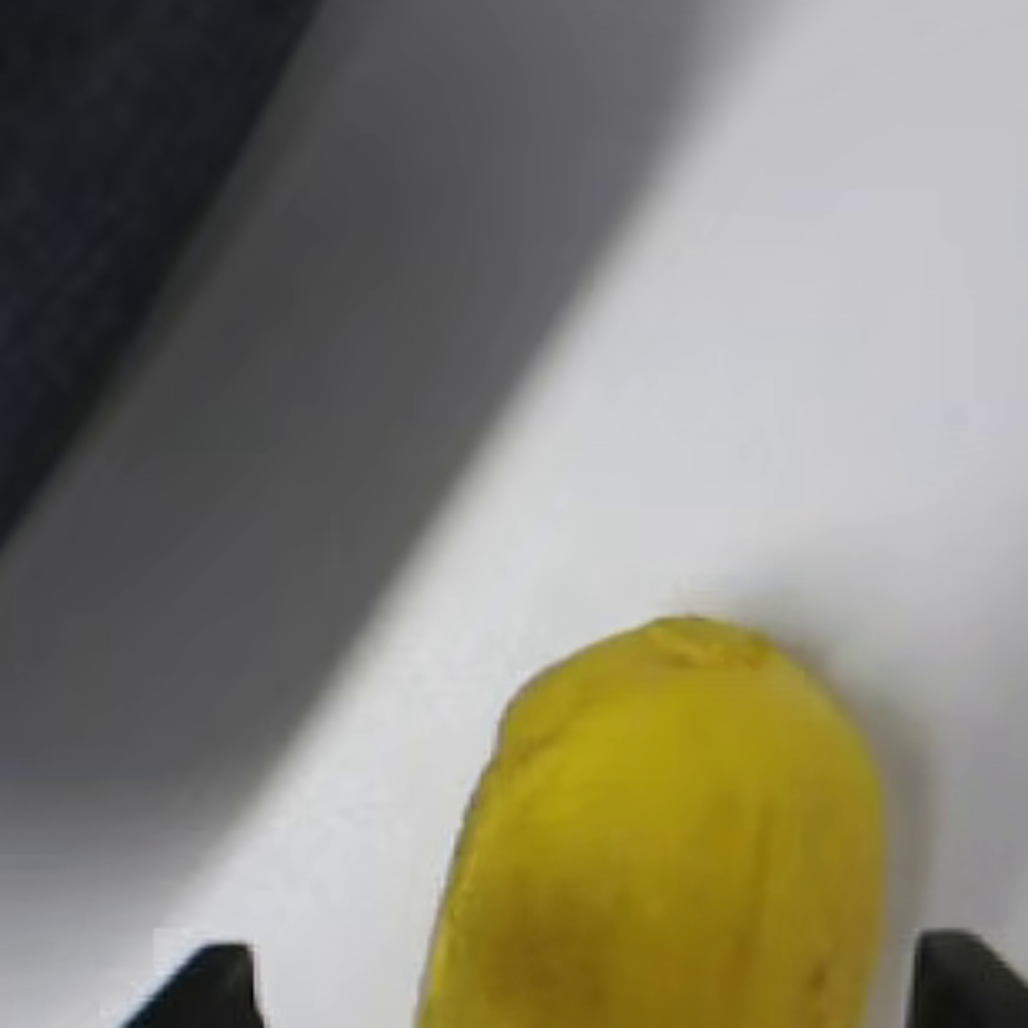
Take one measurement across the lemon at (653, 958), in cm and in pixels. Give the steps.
Actual span ≈ 4.4 cm
Endpoints: (440, 914), (864, 1003)
Apparent span = √((864 - 440)² + (1003 - 914)²) = 433 px
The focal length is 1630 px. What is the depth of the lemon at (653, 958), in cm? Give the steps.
Depth = focal length · actual span / apparent span = 1630 · 4.4 / 433 = 16.6 cm
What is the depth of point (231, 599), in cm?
20.9
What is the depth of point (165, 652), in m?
0.212
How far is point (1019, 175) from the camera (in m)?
0.187
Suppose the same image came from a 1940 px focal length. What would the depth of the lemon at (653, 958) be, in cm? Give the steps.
Depth = focal length · actual span / apparent span = 1940 · 4.4 / 433 = 19.7 cm
